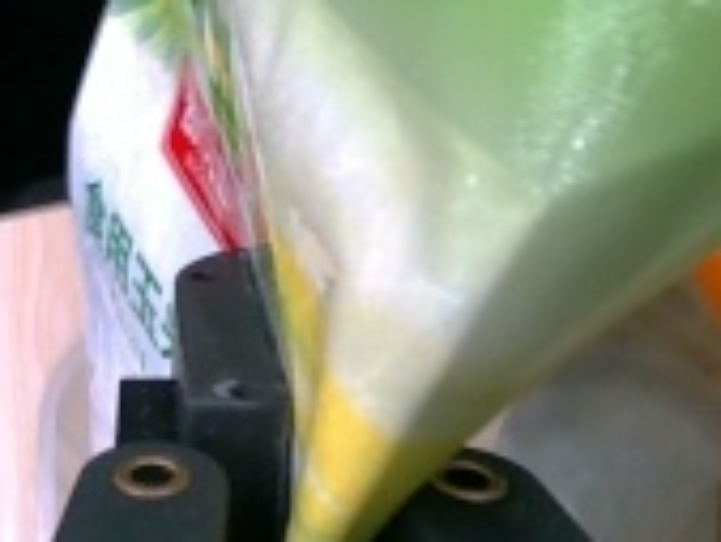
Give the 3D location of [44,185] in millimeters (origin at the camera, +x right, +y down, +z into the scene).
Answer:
(-359, -98, 1016)

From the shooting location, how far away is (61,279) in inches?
13.15

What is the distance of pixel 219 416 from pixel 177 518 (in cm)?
1.4

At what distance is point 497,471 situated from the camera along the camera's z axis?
79 millimetres

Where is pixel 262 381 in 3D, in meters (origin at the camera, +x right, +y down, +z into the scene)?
(-0.009, 0.010, 0.083)

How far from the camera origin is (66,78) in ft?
2.963

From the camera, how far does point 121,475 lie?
0.071 m

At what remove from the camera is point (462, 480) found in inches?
3.10

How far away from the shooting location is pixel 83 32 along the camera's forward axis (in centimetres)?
86.5

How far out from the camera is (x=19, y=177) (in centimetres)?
99.5

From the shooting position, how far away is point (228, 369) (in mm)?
84

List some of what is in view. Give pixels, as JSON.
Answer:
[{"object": "bag", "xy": [642, 19]}]

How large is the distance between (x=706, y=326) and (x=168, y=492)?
0.474ft
